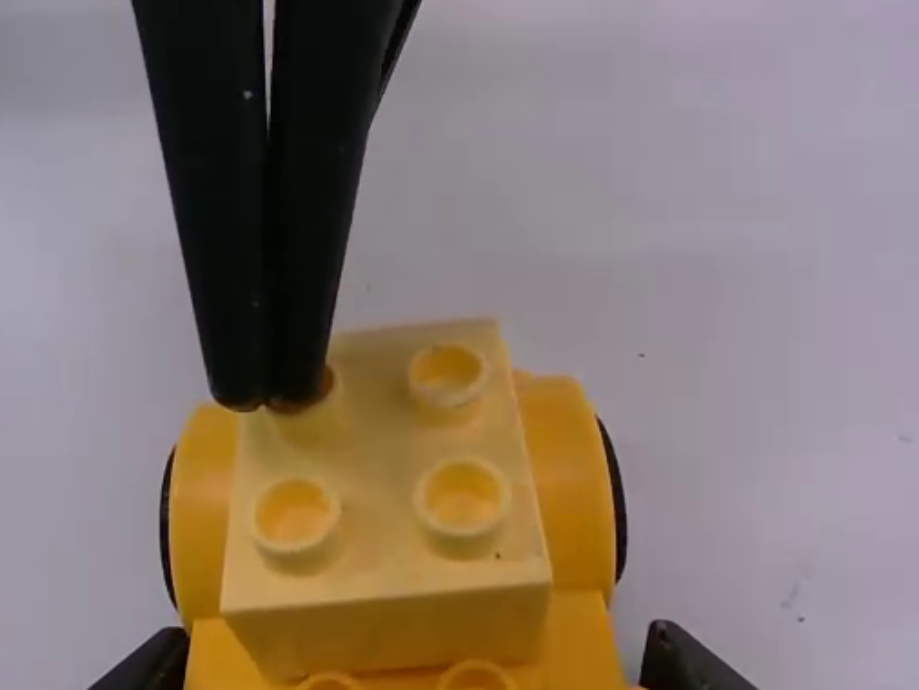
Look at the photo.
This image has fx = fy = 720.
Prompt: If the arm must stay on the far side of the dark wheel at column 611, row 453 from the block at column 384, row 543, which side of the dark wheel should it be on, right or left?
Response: Right

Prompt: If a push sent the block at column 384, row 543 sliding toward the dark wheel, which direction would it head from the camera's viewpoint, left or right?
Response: Right

